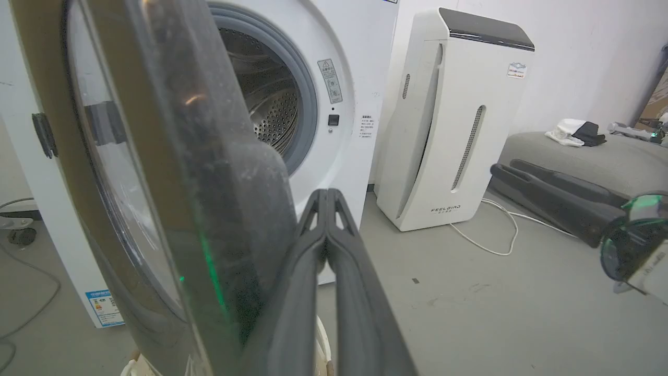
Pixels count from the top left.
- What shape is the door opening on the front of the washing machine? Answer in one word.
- Round
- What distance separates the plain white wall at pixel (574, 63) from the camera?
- The range from the camera to the plain white wall at pixel (574, 63) is 130.3 centimetres.
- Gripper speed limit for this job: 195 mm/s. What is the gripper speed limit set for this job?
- 195 mm/s
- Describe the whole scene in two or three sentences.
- A white front-loading washing machine stands with its door open, showing the metal drum inside. To its right is a tall white appliance with a dark top, set near a pale wall. Dark gripper fingers reach in from the bottom of the view, and another dark gripper-like arm is visible on the right.
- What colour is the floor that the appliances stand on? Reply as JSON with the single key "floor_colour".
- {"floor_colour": "grey"}
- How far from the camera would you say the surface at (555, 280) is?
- From the viewpoint of this photo, the surface at (555, 280) is 83.1 centimetres away.
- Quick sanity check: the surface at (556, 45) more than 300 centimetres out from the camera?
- No
